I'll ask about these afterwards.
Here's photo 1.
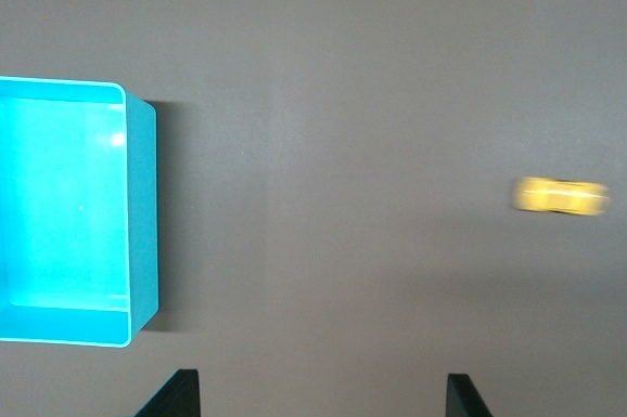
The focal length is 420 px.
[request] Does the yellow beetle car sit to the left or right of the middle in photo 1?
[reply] Right.
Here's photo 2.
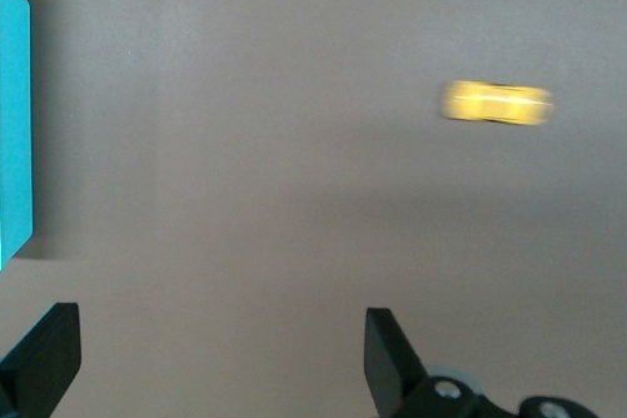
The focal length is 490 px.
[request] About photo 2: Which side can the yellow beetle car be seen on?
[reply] Right.
